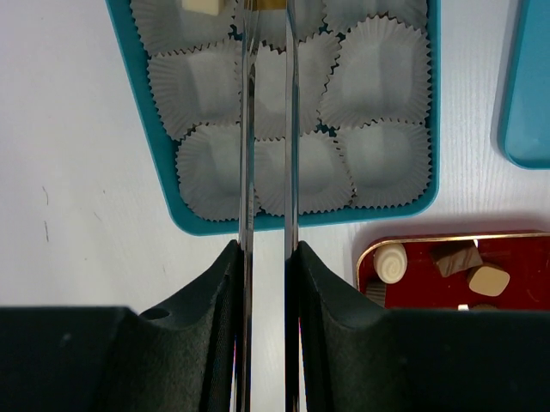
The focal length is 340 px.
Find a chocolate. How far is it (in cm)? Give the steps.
Location: (453, 257)
Edges: (435, 263), (476, 249)
Size in pixels = √((476 - 435)² + (263 - 249)²) = 43 px
Real size ≈ 3.2 cm
Distance from the camera = focal length · real size / size in pixels = 340 · 3.2 / 43 = 25.3 cm
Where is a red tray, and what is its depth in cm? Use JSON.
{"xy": [520, 252], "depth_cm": 27.1}
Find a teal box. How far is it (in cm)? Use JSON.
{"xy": [163, 148], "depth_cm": 24.2}
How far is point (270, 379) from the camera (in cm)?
37.4
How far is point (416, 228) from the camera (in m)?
0.28
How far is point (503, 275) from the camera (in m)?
0.27
